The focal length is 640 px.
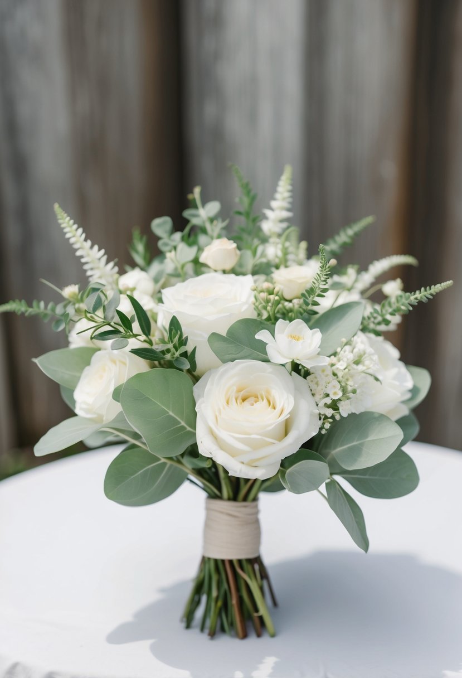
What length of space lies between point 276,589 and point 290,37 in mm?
1182

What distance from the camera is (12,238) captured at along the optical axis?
66.0 inches

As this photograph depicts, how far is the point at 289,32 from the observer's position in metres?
1.45

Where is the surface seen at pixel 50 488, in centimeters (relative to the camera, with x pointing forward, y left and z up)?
(113, 32, -26)

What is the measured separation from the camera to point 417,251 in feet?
4.99

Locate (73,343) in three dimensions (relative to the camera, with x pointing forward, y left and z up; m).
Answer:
(0.79, 0.19, -0.01)

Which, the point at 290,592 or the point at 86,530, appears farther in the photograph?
the point at 86,530

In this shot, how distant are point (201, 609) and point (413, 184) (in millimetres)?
1070

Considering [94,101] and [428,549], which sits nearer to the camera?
[428,549]

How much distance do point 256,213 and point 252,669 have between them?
1.16 metres

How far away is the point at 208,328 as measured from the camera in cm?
68

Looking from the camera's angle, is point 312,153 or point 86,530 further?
point 312,153

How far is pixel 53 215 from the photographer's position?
64.9 inches

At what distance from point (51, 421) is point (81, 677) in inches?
46.7

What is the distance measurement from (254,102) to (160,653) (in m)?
1.24

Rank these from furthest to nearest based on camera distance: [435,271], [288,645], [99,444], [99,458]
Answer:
[435,271]
[99,458]
[99,444]
[288,645]

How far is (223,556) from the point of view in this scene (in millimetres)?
750

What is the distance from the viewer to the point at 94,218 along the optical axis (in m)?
1.66

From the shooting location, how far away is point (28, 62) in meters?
1.55

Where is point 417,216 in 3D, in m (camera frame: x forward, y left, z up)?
(1.50, -0.44, 0.29)

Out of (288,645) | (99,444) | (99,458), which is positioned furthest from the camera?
(99,458)

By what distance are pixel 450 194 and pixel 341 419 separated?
0.93 metres

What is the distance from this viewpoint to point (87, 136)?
1.61 m
